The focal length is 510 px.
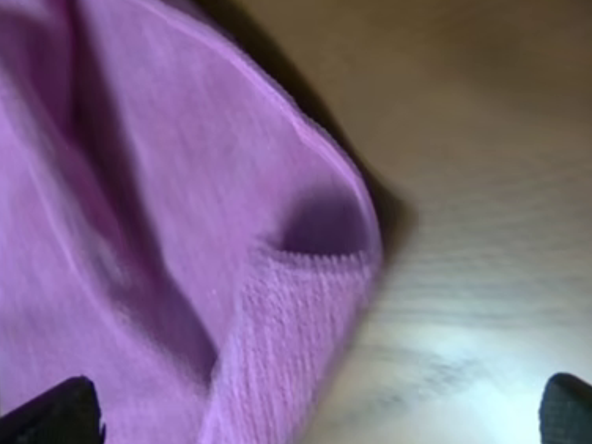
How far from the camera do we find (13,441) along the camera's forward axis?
70 millimetres

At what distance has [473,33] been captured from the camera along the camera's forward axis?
0.148 meters

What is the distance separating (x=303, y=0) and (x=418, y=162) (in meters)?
0.070

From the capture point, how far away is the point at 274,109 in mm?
189

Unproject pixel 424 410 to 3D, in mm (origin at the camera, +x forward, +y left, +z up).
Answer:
(180, -46, -68)

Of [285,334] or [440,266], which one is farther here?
[285,334]

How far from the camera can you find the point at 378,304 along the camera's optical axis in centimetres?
18.3

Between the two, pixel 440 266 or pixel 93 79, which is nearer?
pixel 440 266

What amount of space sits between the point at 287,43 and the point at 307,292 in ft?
0.294

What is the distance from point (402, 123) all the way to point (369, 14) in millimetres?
37

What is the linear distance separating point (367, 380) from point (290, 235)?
0.062 m

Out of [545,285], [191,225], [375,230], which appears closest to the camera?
[545,285]

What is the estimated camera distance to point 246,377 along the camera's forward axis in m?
0.198

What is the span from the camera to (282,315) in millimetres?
185

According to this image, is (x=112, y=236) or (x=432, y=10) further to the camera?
(x=112, y=236)

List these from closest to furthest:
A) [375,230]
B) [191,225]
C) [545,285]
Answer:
1. [545,285]
2. [375,230]
3. [191,225]

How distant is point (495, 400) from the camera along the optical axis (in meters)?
0.164

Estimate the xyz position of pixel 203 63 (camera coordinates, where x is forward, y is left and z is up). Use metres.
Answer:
(0.204, 0.036, 0.062)

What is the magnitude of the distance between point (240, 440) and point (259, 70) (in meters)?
0.149

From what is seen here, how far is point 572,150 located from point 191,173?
0.145 meters

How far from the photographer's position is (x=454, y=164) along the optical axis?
158mm

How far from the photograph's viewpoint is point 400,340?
0.181 meters

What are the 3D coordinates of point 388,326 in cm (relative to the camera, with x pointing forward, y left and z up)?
(18.3, -3.3, -3.8)
